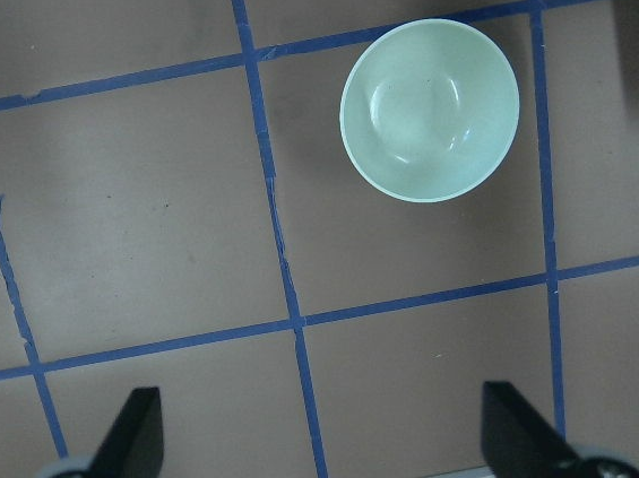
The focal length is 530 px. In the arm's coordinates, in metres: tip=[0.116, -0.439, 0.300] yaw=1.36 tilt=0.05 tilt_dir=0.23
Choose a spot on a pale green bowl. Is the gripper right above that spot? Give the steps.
Pale green bowl: pixel (429, 105)
Spot straight below the gripper: (286, 217)
Offset right in the picture ~ 0.122 m
Offset up in the picture ~ 0.095 m
Picture right, in the arm's axes = (cos(yaw), sin(yaw)) = (cos(1.36), sin(1.36)) = (0.209, 0.978)
Picture up, in the arm's axes = (-sin(yaw), cos(yaw)) = (-0.978, 0.209)
Move = offset right * picture right + offset up * picture up = 0.122 * (0.209, 0.978) + 0.095 * (-0.978, 0.209) = (-0.067, 0.139) m
Goal = tip + move = (0.116, -0.439) + (-0.067, 0.139) = (0.049, -0.300) m
Length of the move = sqrt((-0.067)**2 + 0.139**2) = 0.154 m
Lined up (within 0.02 m)? 0.154 >= 0.02, so no
